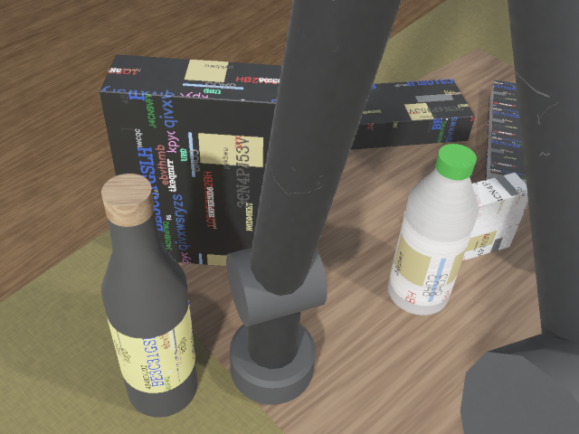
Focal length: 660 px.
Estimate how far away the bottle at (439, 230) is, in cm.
55.5
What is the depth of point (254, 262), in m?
0.450
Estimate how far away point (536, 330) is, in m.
0.624
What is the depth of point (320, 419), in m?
0.551
